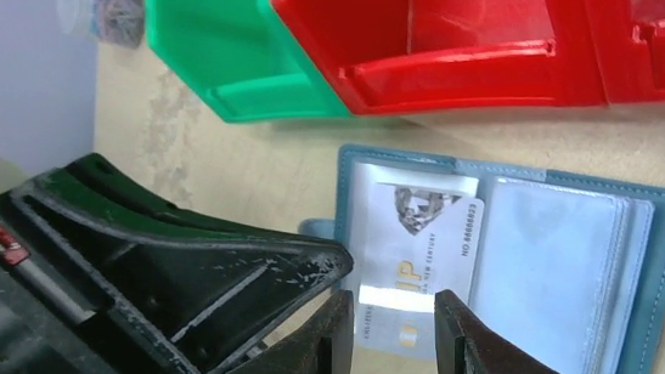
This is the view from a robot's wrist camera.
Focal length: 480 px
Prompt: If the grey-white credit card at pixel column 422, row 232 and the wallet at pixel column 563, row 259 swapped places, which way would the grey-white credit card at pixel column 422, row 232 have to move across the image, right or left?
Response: right

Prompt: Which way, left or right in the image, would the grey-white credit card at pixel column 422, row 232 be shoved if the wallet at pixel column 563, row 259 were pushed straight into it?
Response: left

